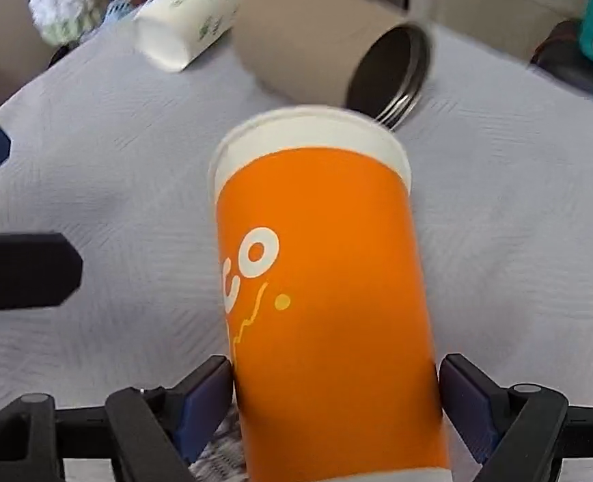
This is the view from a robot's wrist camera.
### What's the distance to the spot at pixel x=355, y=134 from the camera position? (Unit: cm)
15.8 cm.

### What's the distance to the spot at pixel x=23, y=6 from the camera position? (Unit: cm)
117.9 cm.

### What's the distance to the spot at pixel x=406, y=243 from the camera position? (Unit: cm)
15.1 cm.

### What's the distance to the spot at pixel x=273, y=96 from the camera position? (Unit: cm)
31.2 cm.

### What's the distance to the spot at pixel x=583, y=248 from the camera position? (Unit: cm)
23.6 cm.

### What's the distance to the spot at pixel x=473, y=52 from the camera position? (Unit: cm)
33.6 cm.

